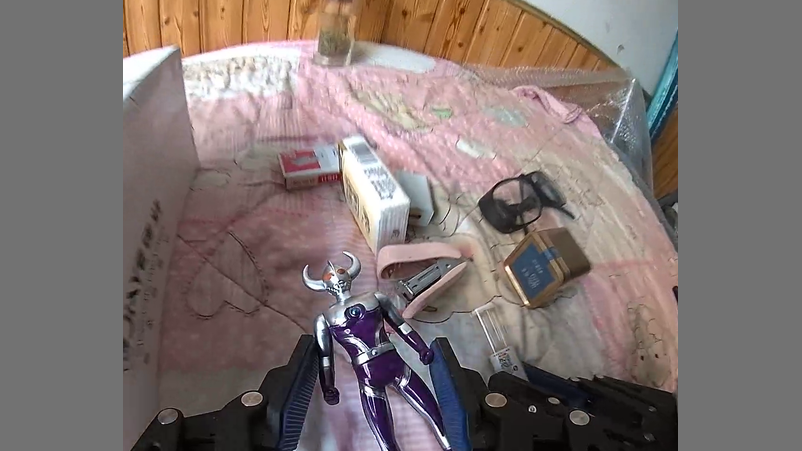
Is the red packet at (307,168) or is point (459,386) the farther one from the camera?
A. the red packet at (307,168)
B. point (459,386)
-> A. the red packet at (307,168)
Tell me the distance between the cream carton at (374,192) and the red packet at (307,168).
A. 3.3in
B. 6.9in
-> A. 3.3in
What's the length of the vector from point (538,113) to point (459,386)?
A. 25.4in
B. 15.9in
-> A. 25.4in
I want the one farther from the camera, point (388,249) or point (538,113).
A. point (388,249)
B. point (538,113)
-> B. point (538,113)
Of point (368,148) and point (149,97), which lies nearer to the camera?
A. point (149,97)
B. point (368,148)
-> A. point (149,97)
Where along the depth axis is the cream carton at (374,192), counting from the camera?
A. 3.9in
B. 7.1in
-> B. 7.1in
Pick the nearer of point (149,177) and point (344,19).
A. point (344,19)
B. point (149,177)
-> B. point (149,177)
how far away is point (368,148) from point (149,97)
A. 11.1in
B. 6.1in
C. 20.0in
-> B. 6.1in
